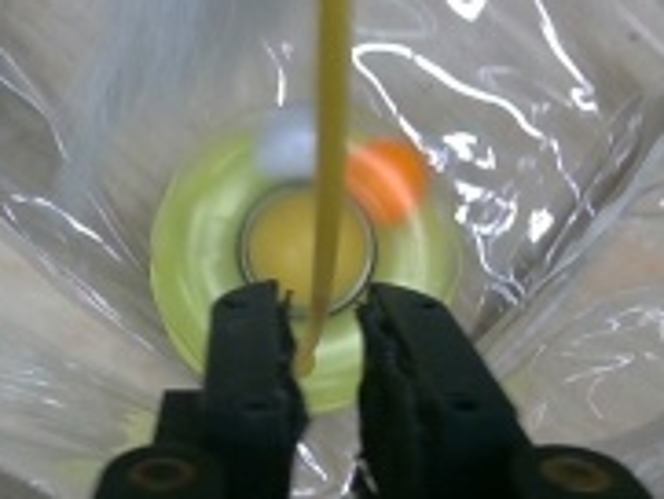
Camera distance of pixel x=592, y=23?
~28.7 cm

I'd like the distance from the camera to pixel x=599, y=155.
~28.9 cm

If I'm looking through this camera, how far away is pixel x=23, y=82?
~24.8 cm

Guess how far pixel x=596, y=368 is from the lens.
~29.6 cm

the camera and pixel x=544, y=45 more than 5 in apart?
yes

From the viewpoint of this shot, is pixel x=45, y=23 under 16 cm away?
no

